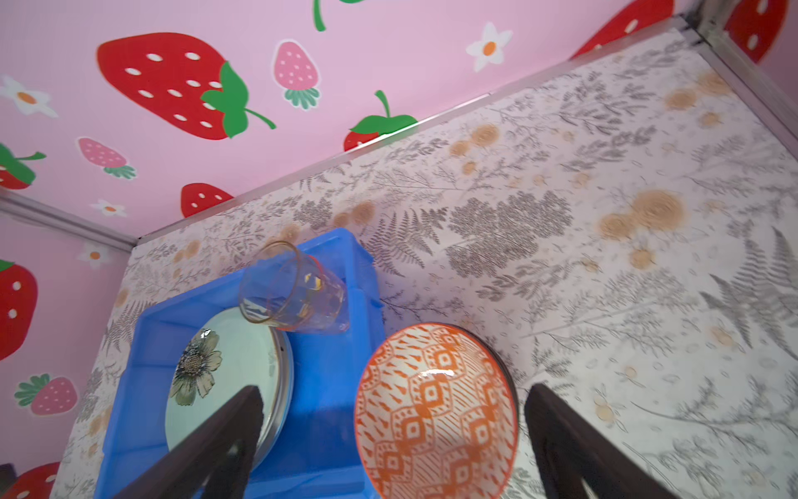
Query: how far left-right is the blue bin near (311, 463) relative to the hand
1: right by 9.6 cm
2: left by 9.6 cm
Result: 2
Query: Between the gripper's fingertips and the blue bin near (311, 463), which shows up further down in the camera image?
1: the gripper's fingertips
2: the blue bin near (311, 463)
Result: 2
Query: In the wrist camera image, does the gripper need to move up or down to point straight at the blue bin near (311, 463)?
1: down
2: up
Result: 1
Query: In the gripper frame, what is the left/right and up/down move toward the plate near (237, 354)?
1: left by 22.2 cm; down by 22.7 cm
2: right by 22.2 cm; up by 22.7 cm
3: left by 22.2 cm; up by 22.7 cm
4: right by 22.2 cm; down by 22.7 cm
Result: 1
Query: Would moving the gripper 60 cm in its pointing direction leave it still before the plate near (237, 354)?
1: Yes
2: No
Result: 2
